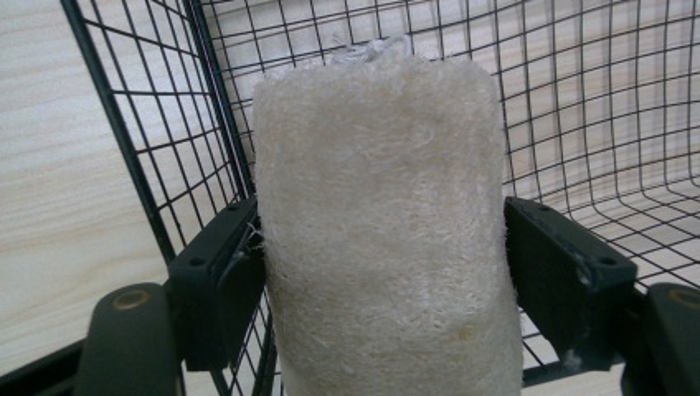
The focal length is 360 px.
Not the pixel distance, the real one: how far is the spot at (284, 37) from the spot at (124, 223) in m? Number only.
0.109

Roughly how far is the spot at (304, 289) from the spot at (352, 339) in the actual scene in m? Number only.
0.014

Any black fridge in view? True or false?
false

